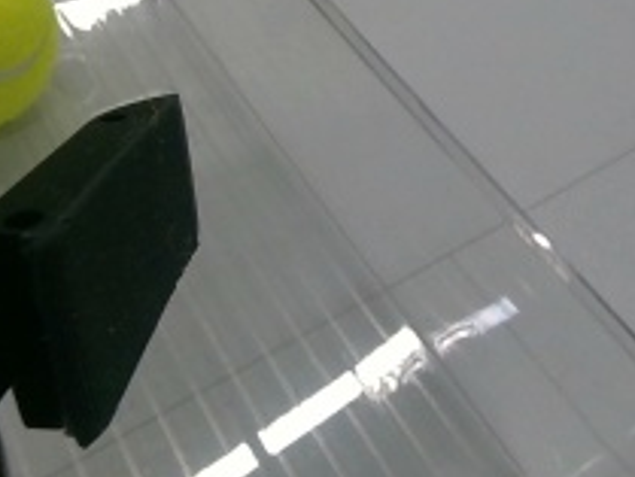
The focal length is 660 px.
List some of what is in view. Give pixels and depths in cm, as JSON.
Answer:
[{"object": "tray", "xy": [405, 268], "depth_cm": 20.4}]

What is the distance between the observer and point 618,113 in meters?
0.248

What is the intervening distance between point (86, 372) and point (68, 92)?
0.180 meters

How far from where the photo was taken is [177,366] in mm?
184

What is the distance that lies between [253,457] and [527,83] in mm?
174

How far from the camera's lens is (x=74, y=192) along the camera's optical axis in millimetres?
78

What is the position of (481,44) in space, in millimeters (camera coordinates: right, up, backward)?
(69, 82, -266)

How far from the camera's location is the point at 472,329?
193mm

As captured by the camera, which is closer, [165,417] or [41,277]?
[41,277]

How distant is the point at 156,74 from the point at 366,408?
14.2cm

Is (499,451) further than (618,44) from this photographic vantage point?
No

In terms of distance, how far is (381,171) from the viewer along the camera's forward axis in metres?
0.225

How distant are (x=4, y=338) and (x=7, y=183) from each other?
15.3cm

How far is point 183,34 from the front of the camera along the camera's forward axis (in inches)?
10.13

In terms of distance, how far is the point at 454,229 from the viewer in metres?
0.213

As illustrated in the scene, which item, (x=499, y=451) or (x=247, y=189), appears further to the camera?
(x=247, y=189)

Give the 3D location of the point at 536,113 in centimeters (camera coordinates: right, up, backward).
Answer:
(8.5, 4.8, -24.5)

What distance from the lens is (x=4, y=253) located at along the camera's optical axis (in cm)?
7.2
